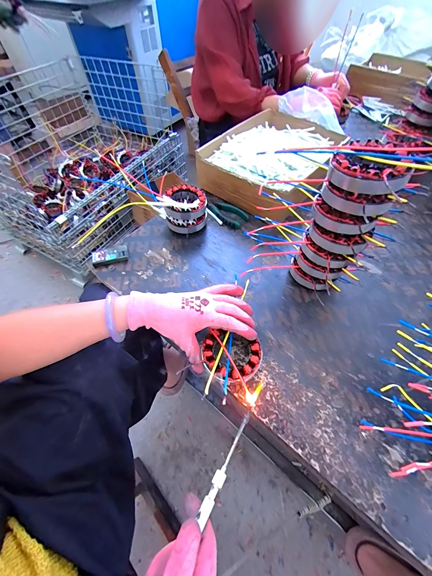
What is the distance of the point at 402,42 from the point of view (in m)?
1.000

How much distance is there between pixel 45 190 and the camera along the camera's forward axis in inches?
48.47

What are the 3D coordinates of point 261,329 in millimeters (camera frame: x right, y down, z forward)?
(75, 68, 403)

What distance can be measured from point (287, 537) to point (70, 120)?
6.748ft

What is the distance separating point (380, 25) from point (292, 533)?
1.893 meters

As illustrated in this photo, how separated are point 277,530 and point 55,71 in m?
1.964

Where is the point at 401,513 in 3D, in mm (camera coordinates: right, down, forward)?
(208, 252, 275)

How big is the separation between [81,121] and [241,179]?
1463 mm

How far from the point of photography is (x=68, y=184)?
3.597 feet

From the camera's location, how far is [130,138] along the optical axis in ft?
4.540

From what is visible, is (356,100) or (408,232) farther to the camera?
(356,100)

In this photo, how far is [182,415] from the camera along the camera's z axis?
84.3 cm

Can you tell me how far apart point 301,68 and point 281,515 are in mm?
1466

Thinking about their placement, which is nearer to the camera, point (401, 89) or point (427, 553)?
point (427, 553)

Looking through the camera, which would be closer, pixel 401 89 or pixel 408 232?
pixel 408 232

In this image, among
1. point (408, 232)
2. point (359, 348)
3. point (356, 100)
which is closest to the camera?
point (359, 348)

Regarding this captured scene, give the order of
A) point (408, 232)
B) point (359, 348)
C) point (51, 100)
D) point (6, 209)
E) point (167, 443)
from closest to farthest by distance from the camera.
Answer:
point (359, 348), point (408, 232), point (167, 443), point (6, 209), point (51, 100)

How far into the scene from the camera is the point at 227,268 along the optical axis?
18.90 inches

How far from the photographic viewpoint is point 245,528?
673mm

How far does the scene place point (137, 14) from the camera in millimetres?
1287

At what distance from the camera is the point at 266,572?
62.8 centimetres

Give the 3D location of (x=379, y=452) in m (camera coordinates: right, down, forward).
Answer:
(0.206, 0.207, 0.308)

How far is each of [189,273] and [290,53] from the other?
0.939m
